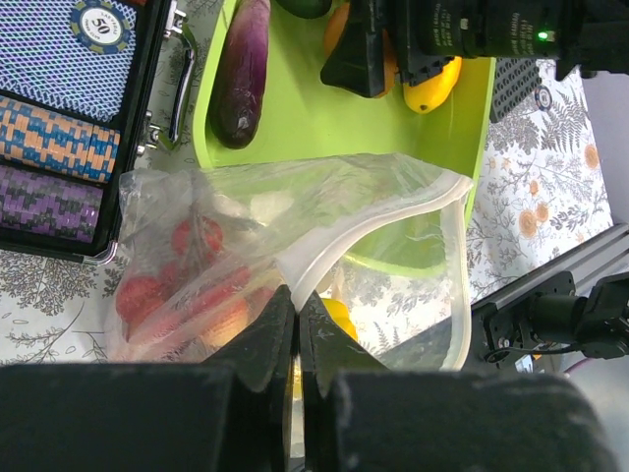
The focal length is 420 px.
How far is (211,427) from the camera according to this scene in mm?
32

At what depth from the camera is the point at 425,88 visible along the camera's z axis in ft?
1.475

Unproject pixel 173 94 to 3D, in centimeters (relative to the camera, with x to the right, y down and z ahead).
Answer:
(-12.0, -11.9, 35.4)

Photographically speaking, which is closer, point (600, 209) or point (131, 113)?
point (131, 113)

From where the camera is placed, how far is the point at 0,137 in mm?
254

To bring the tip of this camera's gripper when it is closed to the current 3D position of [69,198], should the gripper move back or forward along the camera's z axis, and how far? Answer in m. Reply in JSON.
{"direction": "forward", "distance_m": 0.121}

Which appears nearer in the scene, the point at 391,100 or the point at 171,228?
the point at 171,228

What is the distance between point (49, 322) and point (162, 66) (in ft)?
0.727

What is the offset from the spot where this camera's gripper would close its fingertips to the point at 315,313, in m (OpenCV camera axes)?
(0.007, 0.000, -0.035)

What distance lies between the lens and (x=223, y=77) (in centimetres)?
34.4

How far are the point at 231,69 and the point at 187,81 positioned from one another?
41 millimetres

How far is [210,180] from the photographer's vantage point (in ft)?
0.870

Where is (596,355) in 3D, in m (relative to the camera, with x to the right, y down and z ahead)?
(0.332, 0.141, 0.501)

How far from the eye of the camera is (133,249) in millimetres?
296

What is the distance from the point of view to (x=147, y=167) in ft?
1.114

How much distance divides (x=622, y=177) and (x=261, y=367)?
0.848 meters

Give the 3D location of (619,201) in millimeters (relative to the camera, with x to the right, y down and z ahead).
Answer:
(529, -60, 741)

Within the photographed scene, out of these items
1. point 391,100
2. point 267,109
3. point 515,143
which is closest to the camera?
point 267,109

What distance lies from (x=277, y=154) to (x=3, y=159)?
8.47 inches

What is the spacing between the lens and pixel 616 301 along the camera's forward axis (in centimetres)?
46.8

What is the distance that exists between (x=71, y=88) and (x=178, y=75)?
3.63 inches

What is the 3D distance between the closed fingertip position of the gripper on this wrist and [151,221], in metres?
0.179

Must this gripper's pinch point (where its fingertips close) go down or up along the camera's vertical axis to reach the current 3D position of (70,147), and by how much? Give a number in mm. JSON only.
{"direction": "up", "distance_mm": 78}

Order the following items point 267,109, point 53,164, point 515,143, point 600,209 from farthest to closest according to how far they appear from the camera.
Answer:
point 600,209 → point 515,143 → point 267,109 → point 53,164

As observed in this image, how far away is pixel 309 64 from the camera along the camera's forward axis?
16.72 inches

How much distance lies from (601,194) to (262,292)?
75.0 cm

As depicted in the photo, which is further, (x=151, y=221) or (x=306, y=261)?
(x=151, y=221)
